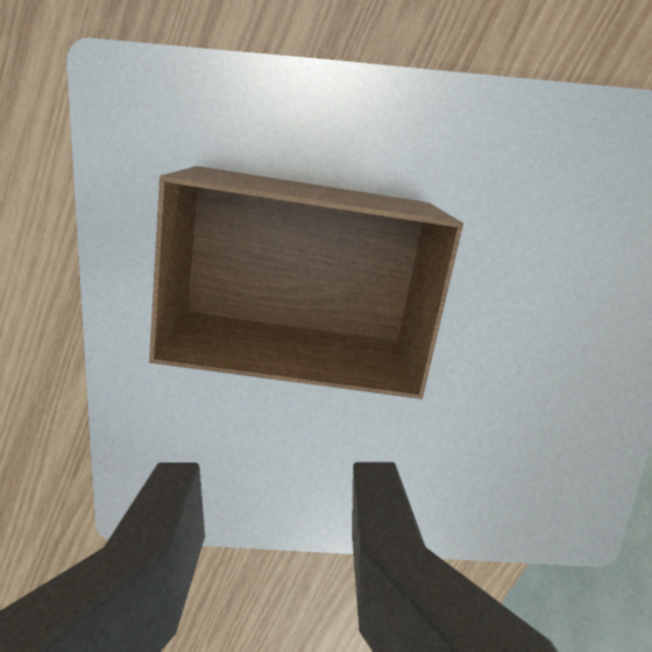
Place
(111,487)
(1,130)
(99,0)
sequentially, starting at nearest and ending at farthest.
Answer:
(99,0) < (1,130) < (111,487)

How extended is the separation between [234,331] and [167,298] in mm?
57

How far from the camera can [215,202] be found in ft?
1.133

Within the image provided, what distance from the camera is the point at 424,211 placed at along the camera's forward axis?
29.4 cm

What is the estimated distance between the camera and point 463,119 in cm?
33.5

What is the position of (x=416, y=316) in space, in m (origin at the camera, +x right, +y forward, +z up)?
(0.054, 0.333, 0.006)

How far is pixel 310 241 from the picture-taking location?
354mm

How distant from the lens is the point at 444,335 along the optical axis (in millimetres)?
380

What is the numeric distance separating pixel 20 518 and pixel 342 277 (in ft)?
1.010

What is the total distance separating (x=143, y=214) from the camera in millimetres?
350

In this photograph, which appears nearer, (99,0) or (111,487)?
(99,0)

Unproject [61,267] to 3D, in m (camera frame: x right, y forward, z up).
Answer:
(-0.172, 0.362, 0.038)

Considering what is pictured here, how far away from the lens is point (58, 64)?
1.061ft

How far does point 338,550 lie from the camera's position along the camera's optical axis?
0.437 metres

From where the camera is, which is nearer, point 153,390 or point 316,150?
point 316,150

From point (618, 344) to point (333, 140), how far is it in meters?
0.238

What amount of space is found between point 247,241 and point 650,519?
0.598 metres

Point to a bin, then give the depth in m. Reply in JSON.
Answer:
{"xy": [298, 281], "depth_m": 0.363}
